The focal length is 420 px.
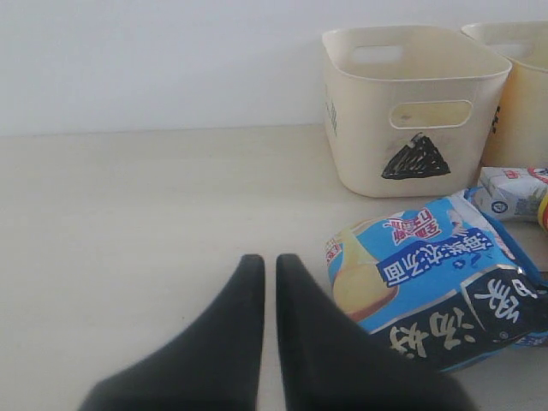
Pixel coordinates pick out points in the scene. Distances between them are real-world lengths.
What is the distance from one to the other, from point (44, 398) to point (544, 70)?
0.51 meters

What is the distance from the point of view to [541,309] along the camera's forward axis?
226 millimetres

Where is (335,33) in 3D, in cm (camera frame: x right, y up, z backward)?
(8.7, 21.1, -58.6)

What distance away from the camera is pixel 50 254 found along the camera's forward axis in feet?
1.39

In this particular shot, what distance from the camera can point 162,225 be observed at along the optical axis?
458 millimetres

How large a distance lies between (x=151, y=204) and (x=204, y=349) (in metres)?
0.45

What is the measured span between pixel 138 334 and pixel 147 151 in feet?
1.09

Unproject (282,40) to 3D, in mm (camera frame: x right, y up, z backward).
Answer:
(14, 210, -608)

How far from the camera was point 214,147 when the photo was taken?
0.62 m

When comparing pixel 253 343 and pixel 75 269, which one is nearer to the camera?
pixel 253 343

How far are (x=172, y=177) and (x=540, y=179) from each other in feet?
1.35

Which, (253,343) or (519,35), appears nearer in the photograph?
(253,343)

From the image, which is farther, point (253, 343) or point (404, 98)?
point (404, 98)

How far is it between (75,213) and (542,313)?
17.74 inches

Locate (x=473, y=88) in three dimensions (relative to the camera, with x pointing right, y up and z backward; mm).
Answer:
(189, 92, -399)

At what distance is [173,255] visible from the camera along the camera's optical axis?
1.366 feet

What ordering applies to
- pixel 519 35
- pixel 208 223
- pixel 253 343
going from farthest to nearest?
pixel 519 35 > pixel 208 223 > pixel 253 343

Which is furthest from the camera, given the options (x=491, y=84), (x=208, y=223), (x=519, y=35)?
(x=519, y=35)

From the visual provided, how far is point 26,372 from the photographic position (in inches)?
12.18

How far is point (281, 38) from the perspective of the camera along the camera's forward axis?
60.6 centimetres

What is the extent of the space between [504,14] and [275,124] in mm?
361

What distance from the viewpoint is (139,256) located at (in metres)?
0.42

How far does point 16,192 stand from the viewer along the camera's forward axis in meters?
0.53
